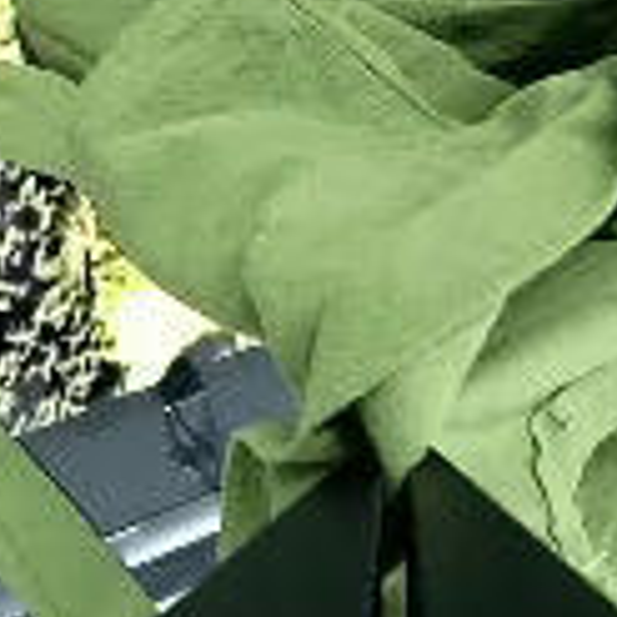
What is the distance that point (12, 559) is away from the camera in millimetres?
371

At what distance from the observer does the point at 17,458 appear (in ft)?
1.22

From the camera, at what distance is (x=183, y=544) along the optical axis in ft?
1.28

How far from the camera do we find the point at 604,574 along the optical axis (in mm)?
405

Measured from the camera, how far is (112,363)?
38.0 centimetres

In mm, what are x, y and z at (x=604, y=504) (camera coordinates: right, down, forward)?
(101, 67, 408)

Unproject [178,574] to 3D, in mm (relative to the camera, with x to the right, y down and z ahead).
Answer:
(-42, 86, 390)

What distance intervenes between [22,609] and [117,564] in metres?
0.03

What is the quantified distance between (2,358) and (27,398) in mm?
15

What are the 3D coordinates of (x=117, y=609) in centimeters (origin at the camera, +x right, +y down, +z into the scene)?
(-6.0, 9.4, 38.1)

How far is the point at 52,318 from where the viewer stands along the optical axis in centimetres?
37.4

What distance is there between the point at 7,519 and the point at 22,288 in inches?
2.77

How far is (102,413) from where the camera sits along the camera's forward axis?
0.38 meters

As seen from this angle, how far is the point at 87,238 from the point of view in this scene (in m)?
0.38

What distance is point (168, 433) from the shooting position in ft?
1.27
